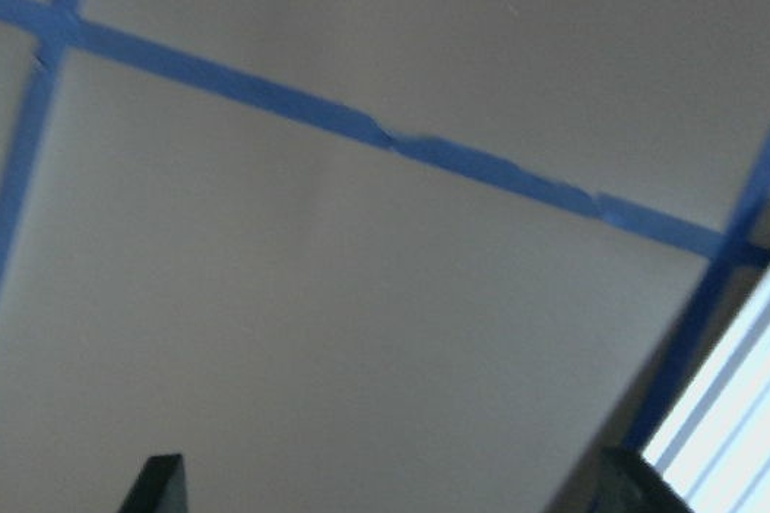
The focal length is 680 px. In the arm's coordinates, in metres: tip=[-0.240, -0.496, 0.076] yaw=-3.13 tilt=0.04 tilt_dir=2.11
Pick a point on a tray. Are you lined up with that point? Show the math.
Tray: at (742, 434)
Spot straight below the gripper: (367, 352)
Gap right in the picture ~ 0.137 m
Gap up in the picture ~ -0.036 m
Picture right, in the arm's axes = (cos(yaw), sin(yaw)) = (cos(-3.13), sin(-3.13)) = (-1.000, -0.012)
Picture up, in the arm's axes = (-sin(yaw), cos(yaw)) = (0.012, -1.000)
Move = gap right * picture right + gap up * picture up = 0.137 * (-1.000, -0.012) + (-0.036) * (0.012, -1.000) = (-0.137, 0.034) m
Goal = tip + move = (-0.240, -0.496) + (-0.137, 0.034) = (-0.377, -0.462) m
Length of the move = sqrt((-0.137)**2 + 0.034**2) = 0.141 m
Lined up (within 0.02 m)? 0.141 >= 0.02, so no
